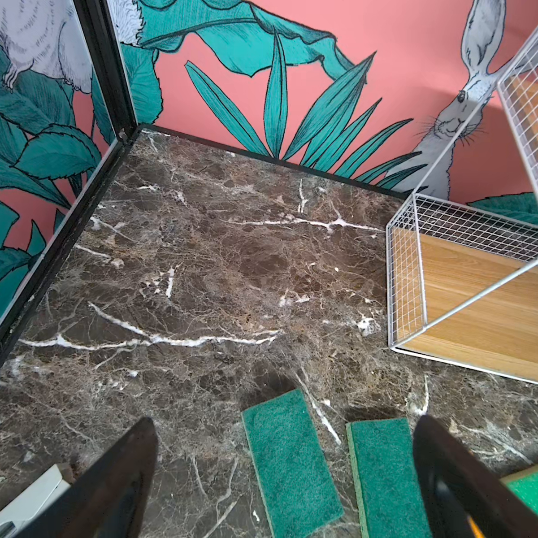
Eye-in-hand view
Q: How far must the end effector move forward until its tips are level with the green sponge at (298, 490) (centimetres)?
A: About 11.0 centimetres.
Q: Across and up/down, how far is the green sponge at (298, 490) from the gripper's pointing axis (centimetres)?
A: Go 1.8 centimetres to the right and 23.6 centimetres down.
